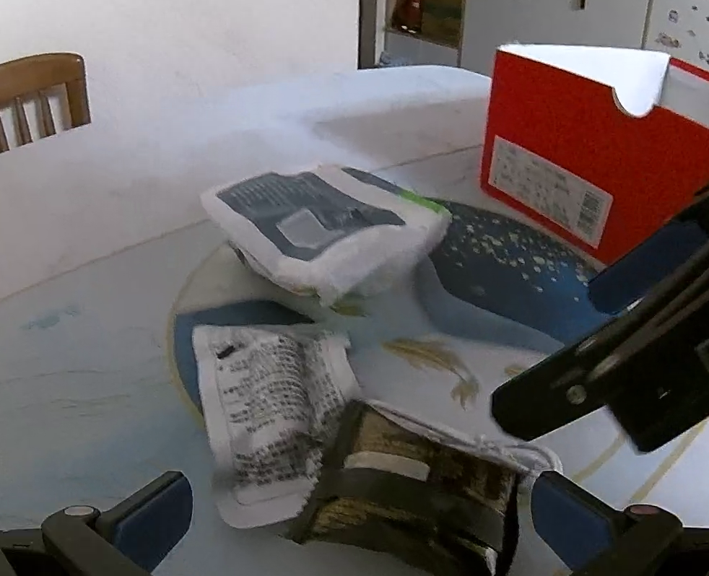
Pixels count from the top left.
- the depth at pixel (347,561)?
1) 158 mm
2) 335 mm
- 1) 158 mm
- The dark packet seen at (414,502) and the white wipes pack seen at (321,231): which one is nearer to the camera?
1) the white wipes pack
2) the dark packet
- 2) the dark packet
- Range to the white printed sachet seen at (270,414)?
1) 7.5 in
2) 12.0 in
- 1) 7.5 in
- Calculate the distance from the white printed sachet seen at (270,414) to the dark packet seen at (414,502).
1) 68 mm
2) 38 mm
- 1) 68 mm
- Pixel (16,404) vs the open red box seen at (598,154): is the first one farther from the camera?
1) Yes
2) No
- 2) No
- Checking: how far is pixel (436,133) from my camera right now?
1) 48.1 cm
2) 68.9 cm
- 1) 48.1 cm
